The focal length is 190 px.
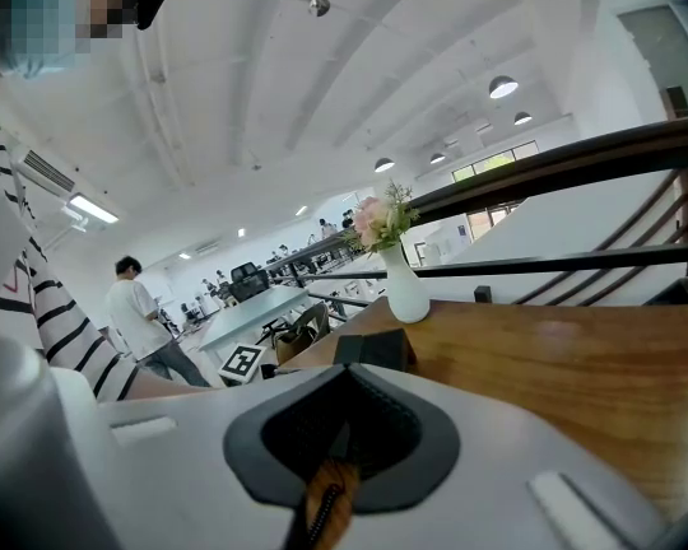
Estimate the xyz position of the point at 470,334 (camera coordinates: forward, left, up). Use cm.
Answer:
(41.1, -31.0, -14.6)

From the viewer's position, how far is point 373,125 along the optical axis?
174.83 inches

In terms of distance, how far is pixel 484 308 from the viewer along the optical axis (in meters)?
0.47

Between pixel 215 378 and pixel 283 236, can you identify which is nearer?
pixel 215 378

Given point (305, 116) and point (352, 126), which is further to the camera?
point (352, 126)

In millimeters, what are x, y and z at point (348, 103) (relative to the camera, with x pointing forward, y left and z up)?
(3540, -79, 3900)

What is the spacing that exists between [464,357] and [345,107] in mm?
5221

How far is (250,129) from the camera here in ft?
10.78

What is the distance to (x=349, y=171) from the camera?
17.762 feet

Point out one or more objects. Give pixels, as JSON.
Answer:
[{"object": "person", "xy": [140, 312]}]

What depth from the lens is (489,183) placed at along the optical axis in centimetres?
38.0

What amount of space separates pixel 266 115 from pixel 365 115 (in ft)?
7.92

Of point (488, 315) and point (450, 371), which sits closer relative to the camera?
point (450, 371)

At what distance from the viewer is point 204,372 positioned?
310.7cm

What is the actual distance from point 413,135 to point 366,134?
1.55m

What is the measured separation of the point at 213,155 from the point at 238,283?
10.562 feet

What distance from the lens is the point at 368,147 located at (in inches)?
211.61

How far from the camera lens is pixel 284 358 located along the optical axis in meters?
1.21
